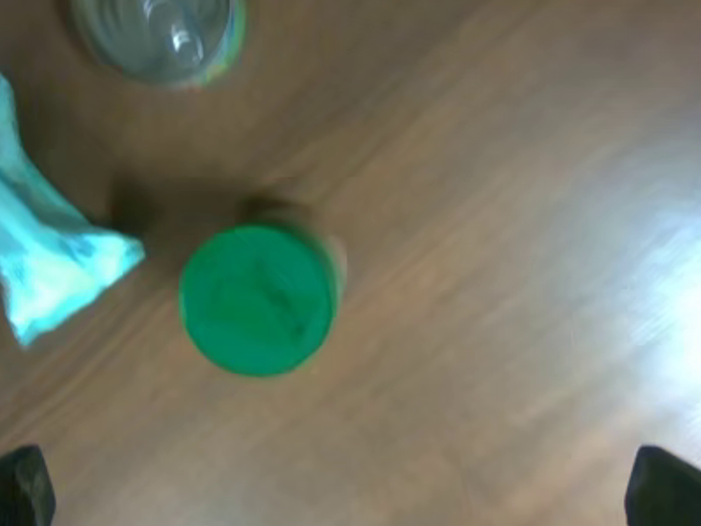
Q: how far are the fingertips from the teal packet located at column 60, row 258? Roughly is fine. Answer: Approximately 24 centimetres.
